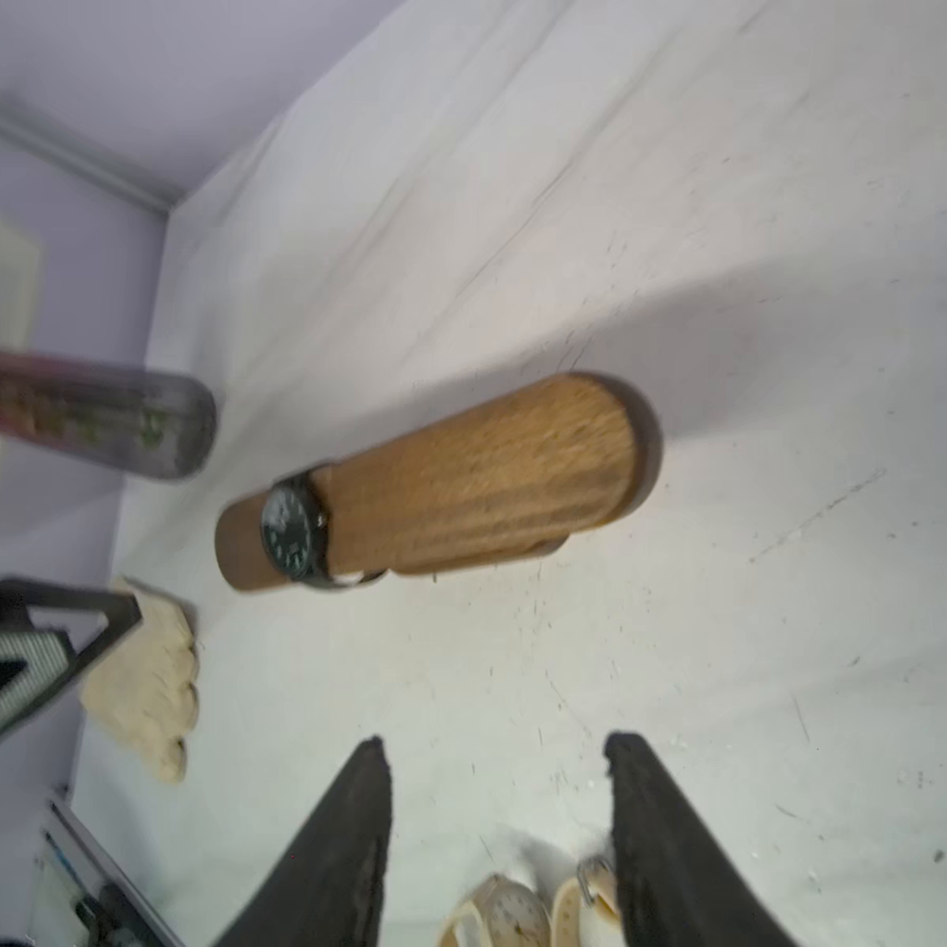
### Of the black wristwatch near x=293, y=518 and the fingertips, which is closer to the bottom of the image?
the fingertips

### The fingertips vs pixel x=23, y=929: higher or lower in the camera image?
higher

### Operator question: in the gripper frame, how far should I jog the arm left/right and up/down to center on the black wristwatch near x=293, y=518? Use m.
left: 0.095 m, down: 0.042 m

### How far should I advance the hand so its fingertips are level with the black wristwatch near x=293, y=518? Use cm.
14.3 cm

